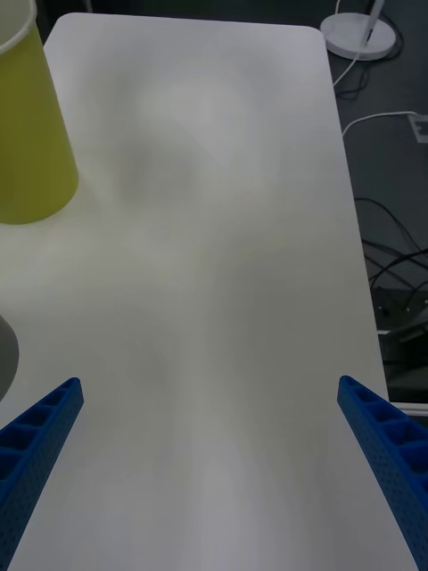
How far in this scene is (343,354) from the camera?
42.6cm

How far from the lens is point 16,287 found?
473 millimetres

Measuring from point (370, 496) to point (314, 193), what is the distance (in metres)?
0.412

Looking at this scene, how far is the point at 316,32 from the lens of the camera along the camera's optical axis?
0.781 meters

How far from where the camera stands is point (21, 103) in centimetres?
36.6

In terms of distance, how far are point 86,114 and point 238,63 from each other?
13.08 inches

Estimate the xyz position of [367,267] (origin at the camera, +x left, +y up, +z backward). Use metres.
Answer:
(-0.623, 0.081, -1.402)

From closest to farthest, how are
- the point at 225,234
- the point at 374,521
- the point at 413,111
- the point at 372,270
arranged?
the point at 374,521 < the point at 225,234 < the point at 372,270 < the point at 413,111

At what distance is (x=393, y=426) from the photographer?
0.127 meters

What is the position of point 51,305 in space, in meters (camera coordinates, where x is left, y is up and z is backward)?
(0.212, -0.024, -0.459)

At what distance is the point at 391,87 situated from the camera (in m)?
1.950

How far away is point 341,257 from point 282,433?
0.252 metres

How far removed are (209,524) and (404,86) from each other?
7.823 ft

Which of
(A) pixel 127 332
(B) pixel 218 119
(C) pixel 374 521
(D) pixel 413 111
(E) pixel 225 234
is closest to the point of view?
(C) pixel 374 521

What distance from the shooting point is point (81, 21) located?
2.538 feet

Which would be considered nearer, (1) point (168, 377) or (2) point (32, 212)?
(1) point (168, 377)

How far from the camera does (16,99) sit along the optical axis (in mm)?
359

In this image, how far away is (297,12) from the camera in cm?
221.7

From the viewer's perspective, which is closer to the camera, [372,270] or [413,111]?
[372,270]

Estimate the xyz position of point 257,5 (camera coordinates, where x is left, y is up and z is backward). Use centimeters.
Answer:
(-29.2, 184.6, -227.5)

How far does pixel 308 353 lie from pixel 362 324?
85mm

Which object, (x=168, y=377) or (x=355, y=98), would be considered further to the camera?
(x=355, y=98)

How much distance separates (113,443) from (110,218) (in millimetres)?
314
